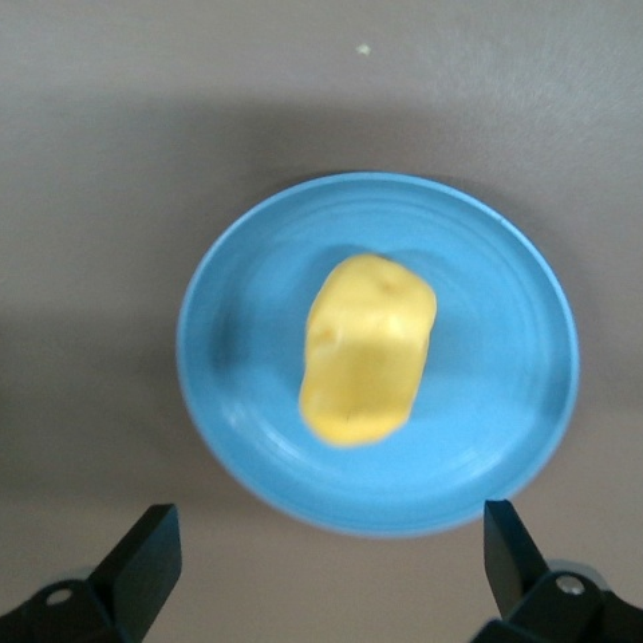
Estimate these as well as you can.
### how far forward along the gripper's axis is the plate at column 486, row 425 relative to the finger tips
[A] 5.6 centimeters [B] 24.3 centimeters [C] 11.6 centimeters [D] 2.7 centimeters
[C] 11.6 centimeters

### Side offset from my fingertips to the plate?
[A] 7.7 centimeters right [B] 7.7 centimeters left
[A] 7.7 centimeters right

